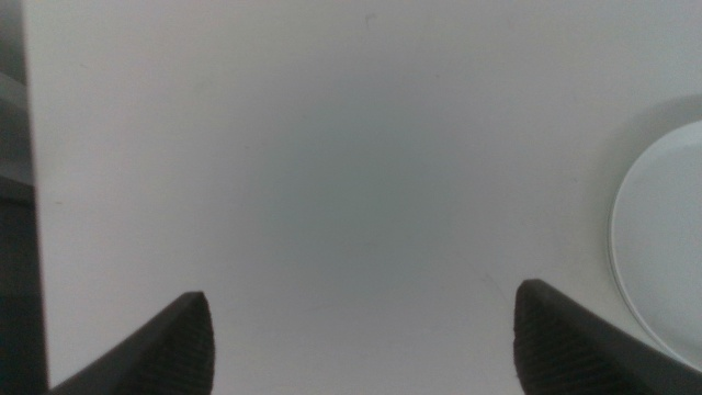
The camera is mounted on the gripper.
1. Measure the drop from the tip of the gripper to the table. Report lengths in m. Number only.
0.251
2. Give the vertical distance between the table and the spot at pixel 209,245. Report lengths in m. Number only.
0.000
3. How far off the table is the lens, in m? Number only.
0.374
